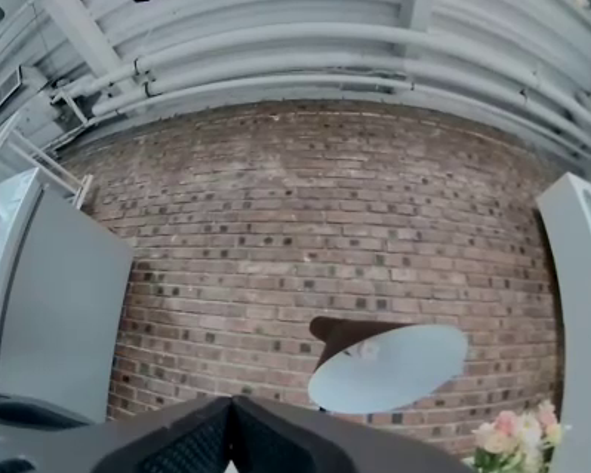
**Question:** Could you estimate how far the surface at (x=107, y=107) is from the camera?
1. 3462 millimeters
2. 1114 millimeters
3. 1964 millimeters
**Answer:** 2.

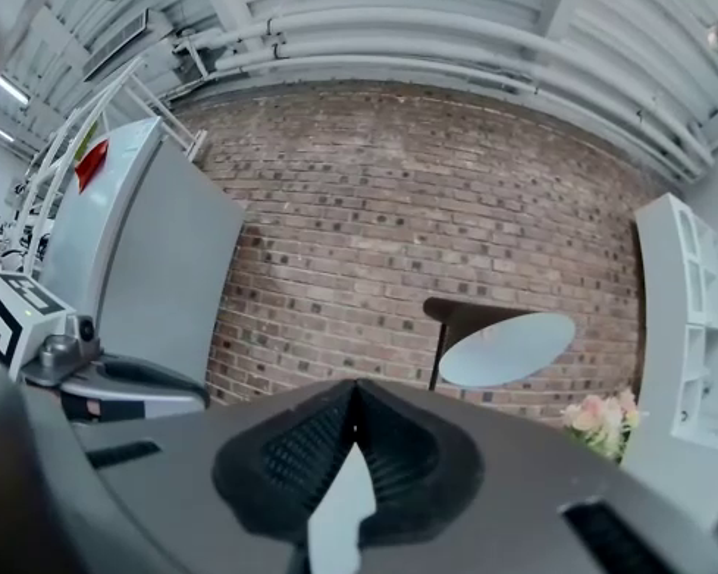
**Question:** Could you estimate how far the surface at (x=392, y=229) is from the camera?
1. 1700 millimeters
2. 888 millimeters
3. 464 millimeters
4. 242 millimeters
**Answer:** 2.

